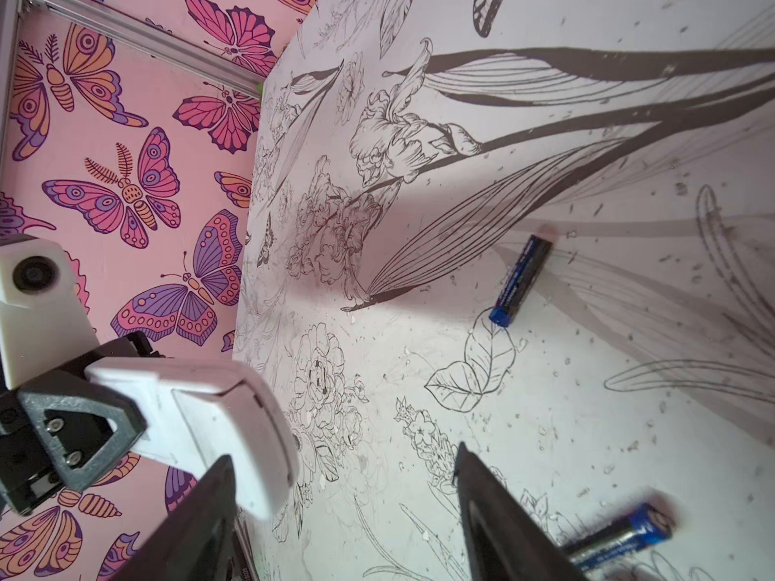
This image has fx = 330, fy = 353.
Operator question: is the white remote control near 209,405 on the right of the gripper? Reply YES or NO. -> NO
